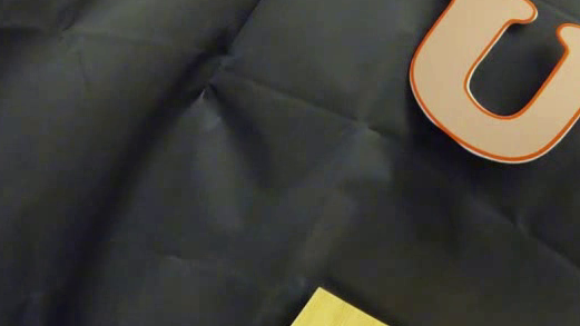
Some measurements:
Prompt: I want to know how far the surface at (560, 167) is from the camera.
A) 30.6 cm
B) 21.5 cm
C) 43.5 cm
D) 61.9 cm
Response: C

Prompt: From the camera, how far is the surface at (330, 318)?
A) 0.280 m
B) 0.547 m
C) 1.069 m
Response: B

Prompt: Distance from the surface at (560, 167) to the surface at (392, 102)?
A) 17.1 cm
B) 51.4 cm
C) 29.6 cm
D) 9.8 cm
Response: C

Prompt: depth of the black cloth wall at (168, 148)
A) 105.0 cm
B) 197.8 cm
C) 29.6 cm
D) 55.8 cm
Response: D

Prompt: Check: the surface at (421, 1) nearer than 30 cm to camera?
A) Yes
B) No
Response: B

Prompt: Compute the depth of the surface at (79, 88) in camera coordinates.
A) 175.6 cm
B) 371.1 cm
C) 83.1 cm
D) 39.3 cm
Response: D

